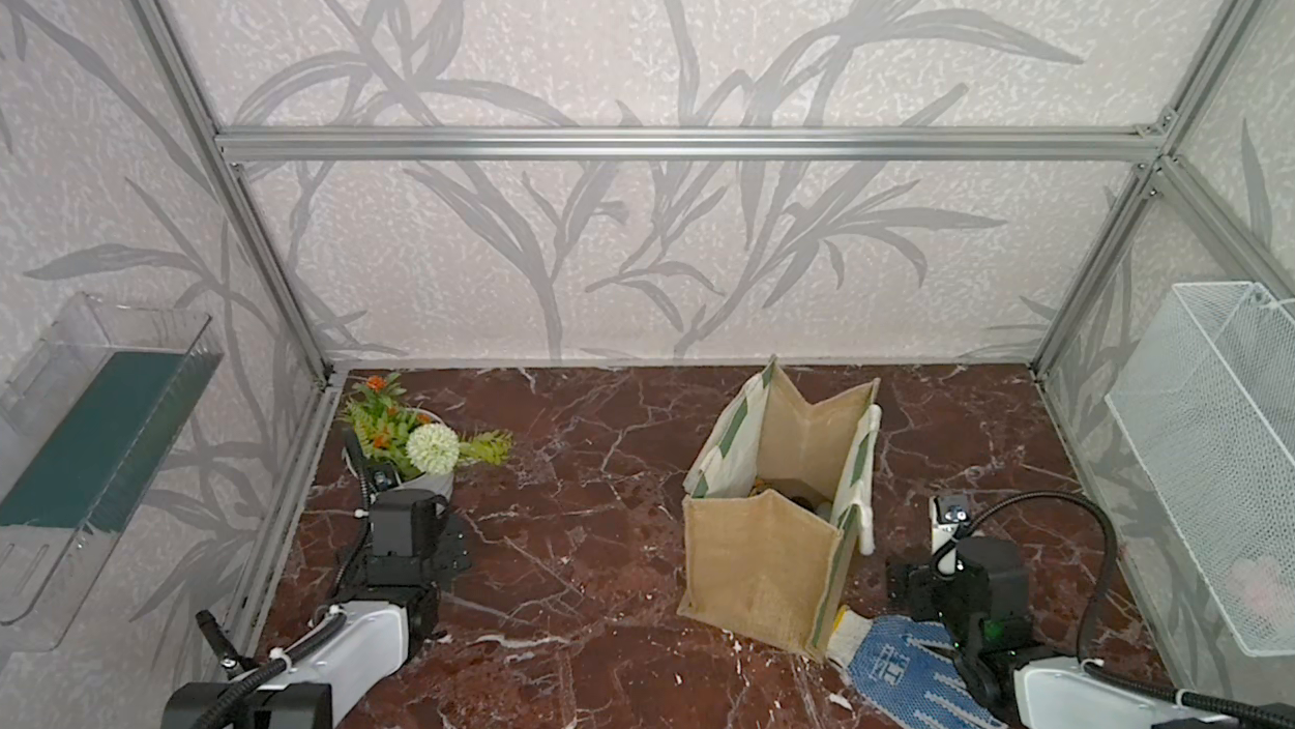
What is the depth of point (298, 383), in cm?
123.1
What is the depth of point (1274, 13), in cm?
82.2
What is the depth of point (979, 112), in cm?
95.7
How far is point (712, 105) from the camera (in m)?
0.948
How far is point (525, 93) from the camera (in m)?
0.929
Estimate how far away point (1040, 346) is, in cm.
124.0
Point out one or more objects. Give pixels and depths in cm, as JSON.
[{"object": "silver black bottle", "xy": [231, 661], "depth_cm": 74.5}, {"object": "white wire mesh basket", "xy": [1267, 517], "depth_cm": 80.7}]
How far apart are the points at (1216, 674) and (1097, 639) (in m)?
0.136
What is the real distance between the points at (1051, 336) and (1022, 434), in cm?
19.0
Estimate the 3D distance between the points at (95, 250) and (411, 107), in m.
0.385
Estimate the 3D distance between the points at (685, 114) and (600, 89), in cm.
10.9
